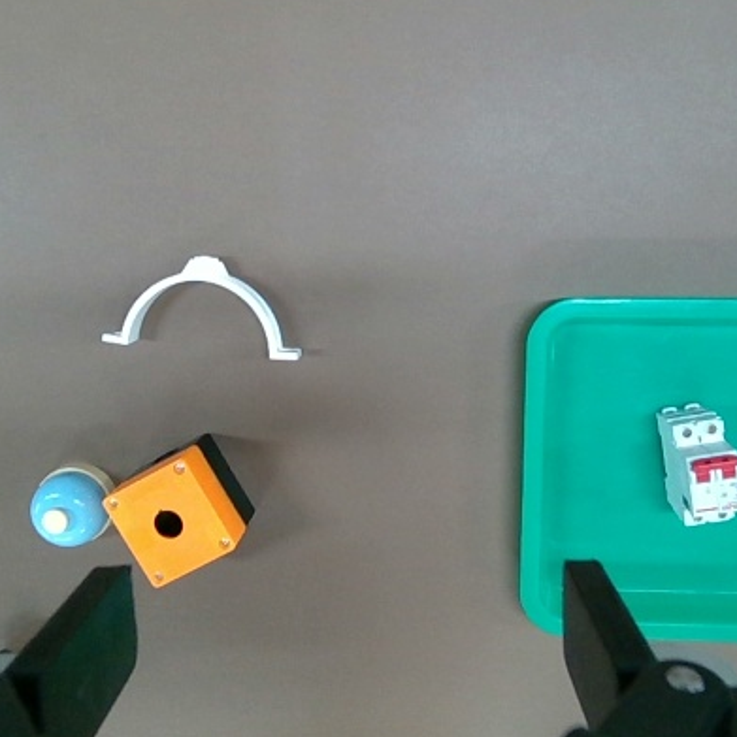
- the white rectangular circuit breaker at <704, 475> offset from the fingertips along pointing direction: 32 centimetres
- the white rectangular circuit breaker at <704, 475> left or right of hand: right
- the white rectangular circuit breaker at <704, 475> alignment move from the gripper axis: 22 centimetres to the right and 9 centimetres down
